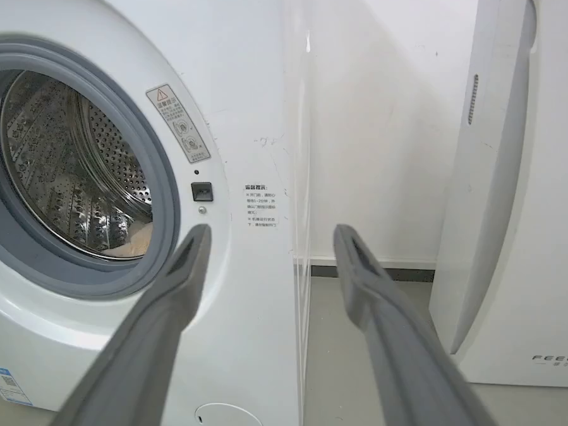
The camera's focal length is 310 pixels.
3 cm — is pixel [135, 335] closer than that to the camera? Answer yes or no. no
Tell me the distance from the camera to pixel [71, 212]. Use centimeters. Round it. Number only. 66
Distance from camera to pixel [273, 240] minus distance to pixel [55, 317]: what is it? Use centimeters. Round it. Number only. -14
